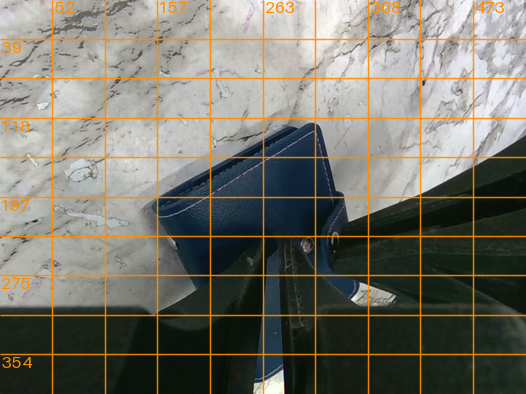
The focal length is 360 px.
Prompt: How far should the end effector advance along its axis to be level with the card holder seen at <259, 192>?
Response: Roughly 1.2 cm.

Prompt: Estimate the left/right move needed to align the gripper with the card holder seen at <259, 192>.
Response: It's 0.5 cm left.

